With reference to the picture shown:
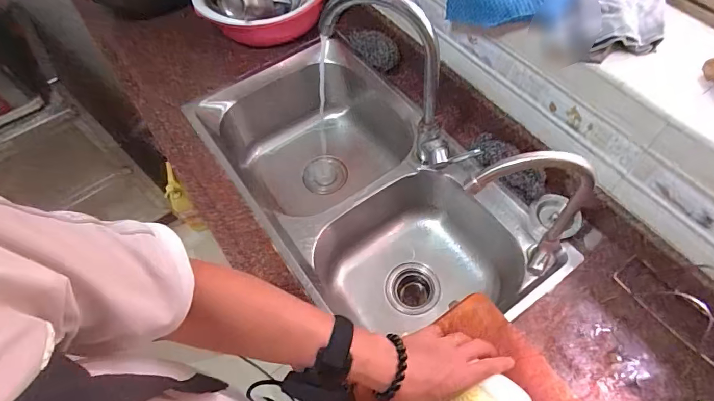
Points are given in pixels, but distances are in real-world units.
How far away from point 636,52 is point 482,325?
423 millimetres

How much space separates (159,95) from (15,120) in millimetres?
487

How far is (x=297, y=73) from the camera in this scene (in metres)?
1.01

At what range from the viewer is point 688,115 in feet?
1.58

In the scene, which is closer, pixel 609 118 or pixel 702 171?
pixel 702 171

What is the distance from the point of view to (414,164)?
786mm

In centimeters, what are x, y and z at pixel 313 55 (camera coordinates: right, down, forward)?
(-10.0, -33.8, 97.0)

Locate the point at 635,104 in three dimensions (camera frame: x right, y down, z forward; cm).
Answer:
(36.2, -12.4, 51.7)

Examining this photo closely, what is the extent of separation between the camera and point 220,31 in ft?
3.20

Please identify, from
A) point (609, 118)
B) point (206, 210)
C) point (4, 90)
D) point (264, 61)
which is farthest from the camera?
point (4, 90)

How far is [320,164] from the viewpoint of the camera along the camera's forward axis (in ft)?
3.35

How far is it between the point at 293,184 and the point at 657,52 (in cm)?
74.3

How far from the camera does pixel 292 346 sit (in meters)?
0.39

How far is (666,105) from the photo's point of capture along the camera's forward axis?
49.6cm

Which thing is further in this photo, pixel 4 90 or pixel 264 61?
pixel 4 90

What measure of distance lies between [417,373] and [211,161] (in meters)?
0.58

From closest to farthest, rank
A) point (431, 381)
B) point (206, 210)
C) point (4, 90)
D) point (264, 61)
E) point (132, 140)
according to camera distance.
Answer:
point (431, 381) < point (206, 210) < point (264, 61) < point (4, 90) < point (132, 140)

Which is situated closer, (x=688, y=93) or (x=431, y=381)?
(x=431, y=381)

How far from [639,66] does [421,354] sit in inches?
18.23

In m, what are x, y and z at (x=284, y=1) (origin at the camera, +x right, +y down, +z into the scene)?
(-0.162, -0.447, 0.942)

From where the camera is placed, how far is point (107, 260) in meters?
0.30

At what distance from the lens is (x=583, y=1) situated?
1.827 feet

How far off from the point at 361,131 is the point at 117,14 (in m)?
0.68
